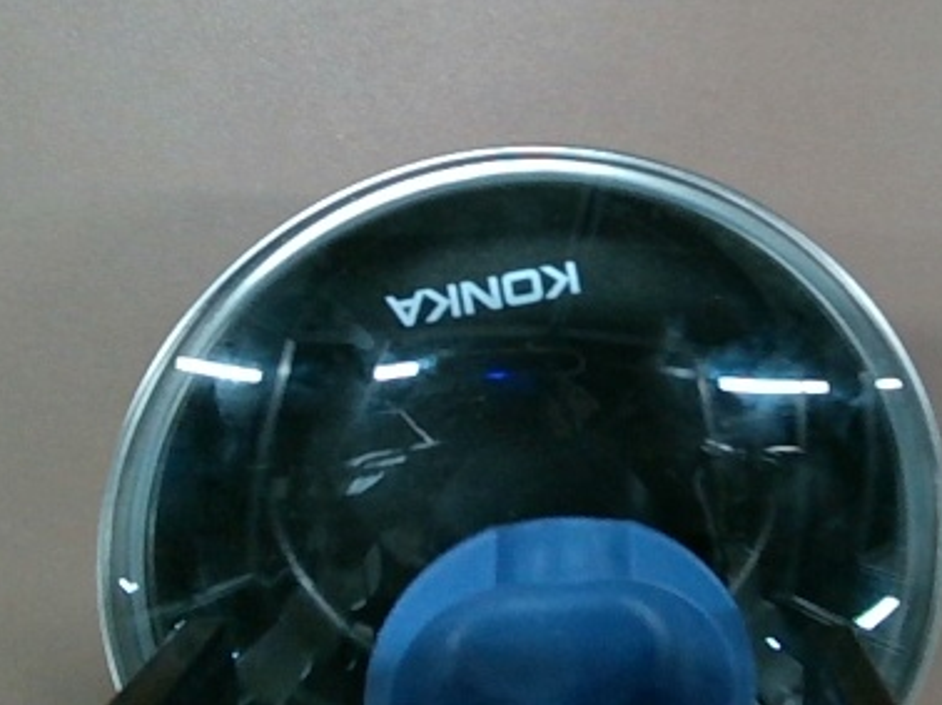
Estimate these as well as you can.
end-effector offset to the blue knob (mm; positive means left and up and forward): -6, -5, -8
